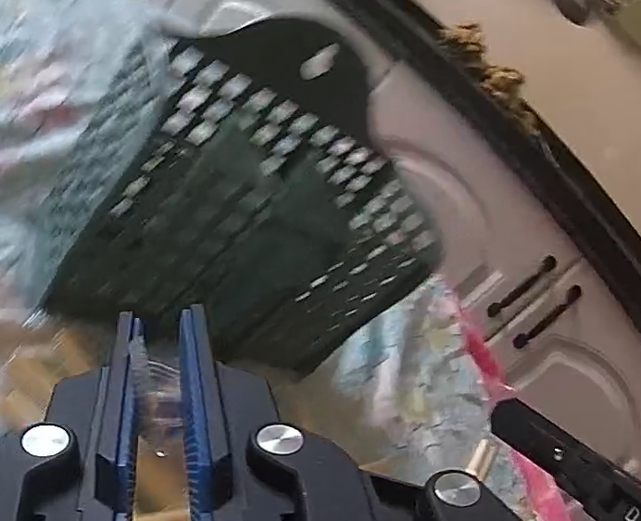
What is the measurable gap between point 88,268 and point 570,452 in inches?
8.73

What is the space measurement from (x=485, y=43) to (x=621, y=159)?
0.424 metres

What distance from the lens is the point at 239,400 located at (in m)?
0.096

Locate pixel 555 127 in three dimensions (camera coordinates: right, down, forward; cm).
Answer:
(57.0, -28.5, 124.6)

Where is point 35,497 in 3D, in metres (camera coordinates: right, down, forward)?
(-0.036, 0.033, 0.066)

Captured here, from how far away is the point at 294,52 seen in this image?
0.859 ft

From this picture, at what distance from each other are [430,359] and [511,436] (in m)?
0.250

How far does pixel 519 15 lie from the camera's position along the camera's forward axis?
121.7 centimetres

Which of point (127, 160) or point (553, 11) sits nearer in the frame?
point (127, 160)

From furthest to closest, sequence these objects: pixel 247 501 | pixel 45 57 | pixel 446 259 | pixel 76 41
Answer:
pixel 446 259, pixel 76 41, pixel 45 57, pixel 247 501

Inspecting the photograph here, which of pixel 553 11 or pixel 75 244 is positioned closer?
pixel 75 244

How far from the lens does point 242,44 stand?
0.249 meters

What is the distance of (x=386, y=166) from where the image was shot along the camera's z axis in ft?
1.092

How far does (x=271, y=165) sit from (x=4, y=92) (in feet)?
0.586

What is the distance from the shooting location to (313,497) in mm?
72

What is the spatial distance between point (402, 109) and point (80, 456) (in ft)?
2.643

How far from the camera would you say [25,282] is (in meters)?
0.231

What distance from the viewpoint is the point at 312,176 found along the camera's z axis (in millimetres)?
310

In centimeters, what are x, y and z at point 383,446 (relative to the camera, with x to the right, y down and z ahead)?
(4.5, 11.9, 35.8)

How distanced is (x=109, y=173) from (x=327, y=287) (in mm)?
125

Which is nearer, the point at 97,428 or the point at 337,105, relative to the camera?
the point at 97,428

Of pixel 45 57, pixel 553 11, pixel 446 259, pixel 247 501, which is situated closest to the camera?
pixel 247 501

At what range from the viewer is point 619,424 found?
0.776m
